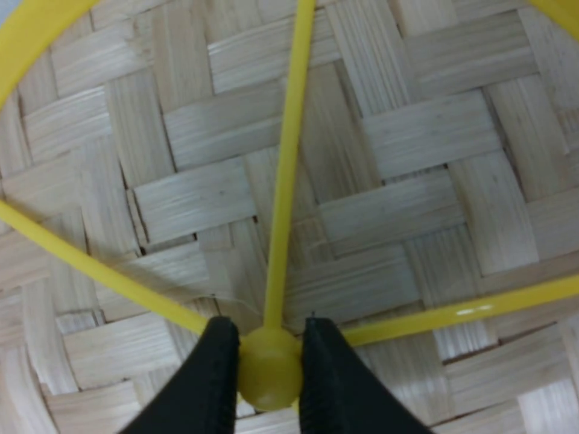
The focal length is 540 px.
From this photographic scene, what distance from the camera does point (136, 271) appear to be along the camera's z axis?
12.6cm

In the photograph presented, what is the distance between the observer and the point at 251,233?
122 millimetres

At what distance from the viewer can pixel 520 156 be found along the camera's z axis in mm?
124

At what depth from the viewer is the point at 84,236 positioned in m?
0.128

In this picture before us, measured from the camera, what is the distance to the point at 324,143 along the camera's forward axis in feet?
0.409

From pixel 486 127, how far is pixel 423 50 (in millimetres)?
23

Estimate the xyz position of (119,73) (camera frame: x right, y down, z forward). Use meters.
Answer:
(-0.041, -0.035, 0.131)

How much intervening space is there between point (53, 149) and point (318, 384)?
86mm

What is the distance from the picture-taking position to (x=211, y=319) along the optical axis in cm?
11.3

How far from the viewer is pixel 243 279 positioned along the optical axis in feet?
0.398

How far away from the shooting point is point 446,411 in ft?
0.390

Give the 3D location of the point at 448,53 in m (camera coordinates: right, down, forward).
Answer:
(0.036, -0.037, 0.128)

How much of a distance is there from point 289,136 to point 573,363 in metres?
0.076

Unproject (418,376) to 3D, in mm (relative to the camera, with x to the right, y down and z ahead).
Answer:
(28, 35, 120)

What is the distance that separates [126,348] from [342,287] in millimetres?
51

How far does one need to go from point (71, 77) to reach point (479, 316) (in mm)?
111

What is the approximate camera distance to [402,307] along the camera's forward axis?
0.121 m

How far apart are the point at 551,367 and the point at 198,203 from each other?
0.084m
